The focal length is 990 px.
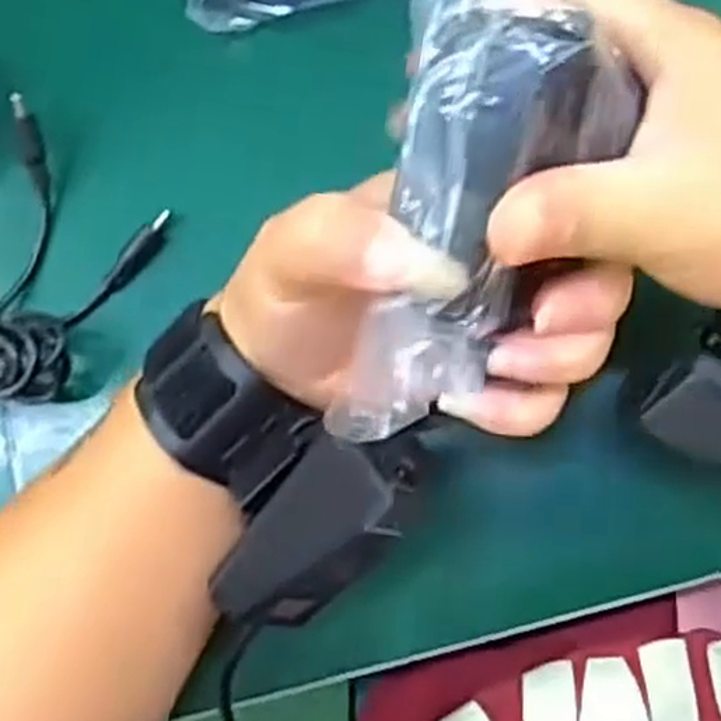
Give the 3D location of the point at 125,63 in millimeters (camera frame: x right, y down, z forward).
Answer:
(-97, -127, 428)

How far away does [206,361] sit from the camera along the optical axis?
28.7 centimetres

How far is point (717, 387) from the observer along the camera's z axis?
0.864 feet

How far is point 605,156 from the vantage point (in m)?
0.225

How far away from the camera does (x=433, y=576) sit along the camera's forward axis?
37.7cm

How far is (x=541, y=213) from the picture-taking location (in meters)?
0.210

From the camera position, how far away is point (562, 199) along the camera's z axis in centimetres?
21.5

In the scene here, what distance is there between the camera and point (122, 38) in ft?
1.410

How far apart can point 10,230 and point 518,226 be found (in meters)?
0.238

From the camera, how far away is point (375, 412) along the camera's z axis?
250 mm

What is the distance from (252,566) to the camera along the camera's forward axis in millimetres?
295

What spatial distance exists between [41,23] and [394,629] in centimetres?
27.9

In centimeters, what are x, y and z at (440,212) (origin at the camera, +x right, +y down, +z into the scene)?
(1.9, -3.5, 22.5)

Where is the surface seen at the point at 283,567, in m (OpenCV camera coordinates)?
(-0.019, 0.055, 0.286)
